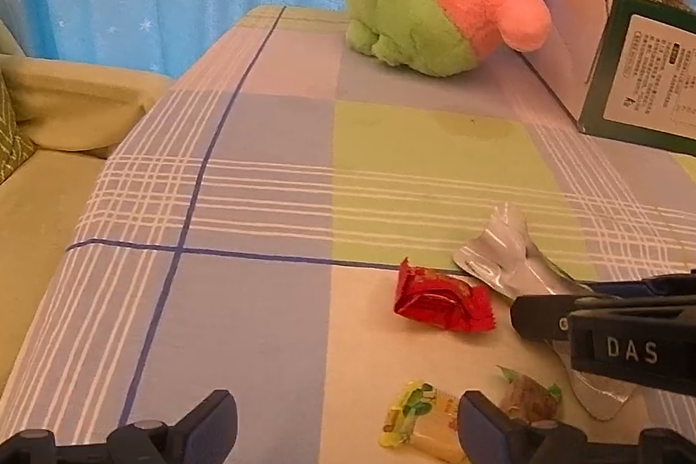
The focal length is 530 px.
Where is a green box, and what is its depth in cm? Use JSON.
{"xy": [645, 71], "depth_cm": 34.8}
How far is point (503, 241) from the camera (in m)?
0.25
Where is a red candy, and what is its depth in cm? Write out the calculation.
Pixel: (427, 295)
Edge pixels: (397, 285), (494, 318)
Size in the image = sqrt((494 - 397)**2 + (318 - 285)**2) = 102 px
Real size ~ 4.6 cm
Distance from the camera = focal length * real size / size in the image = 530 * 4.6 / 102 = 23.9 cm
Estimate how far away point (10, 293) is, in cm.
64.5
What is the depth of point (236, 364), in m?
0.21
